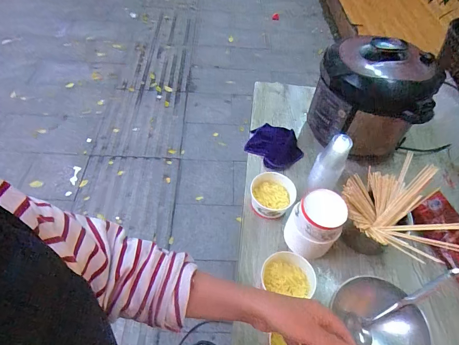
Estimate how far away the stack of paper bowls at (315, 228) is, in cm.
68.2
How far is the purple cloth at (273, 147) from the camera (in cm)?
92.6
